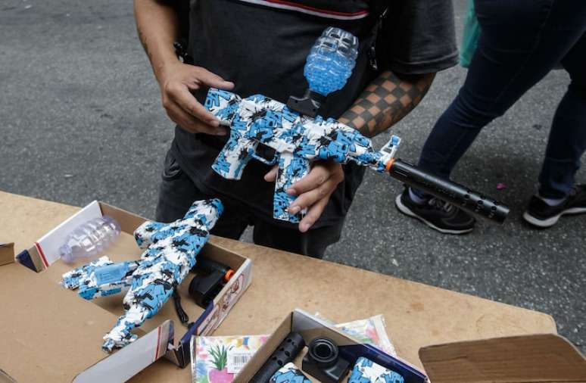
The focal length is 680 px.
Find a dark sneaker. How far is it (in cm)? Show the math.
Location: (436, 214)
Endpoints: (394, 200), (473, 227)
Size in pixels = √((473 - 394)² + (227 - 200)²) = 83 px
True size ≈ 25.4 cm
Depth = focal length × true size / size in pixels = 680 × 25.4 / 83 = 208.1 cm
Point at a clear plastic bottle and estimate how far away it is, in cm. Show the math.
Location: (331, 60)
Endpoints: (316, 92), (344, 30)
Size in pixels = √((344 - 316)² + (92 - 30)²) = 68 px
True size ≈ 10.3 cm
Depth = focal length × true size / size in pixels = 680 × 10.3 / 68 = 103.0 cm
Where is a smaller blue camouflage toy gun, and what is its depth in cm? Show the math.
Location: (319, 134)
Endpoints: (207, 95), (507, 209)
Size in pixels = √((507 - 207)² + (209 - 95)²) = 321 px
True size ≈ 48.9 cm
Depth = focal length × true size / size in pixels = 680 × 48.9 / 321 = 103.6 cm
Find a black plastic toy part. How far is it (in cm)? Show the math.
Location: (449, 192)
Endpoints: (391, 166), (506, 215)
Size in pixels = √((506 - 391)² + (215 - 166)²) = 125 px
True size ≈ 17.7 cm
Depth = focal length × true size / size in pixels = 680 × 17.7 / 125 = 96.3 cm
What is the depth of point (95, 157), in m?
2.465
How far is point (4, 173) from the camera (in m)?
2.369
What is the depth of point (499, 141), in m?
2.508
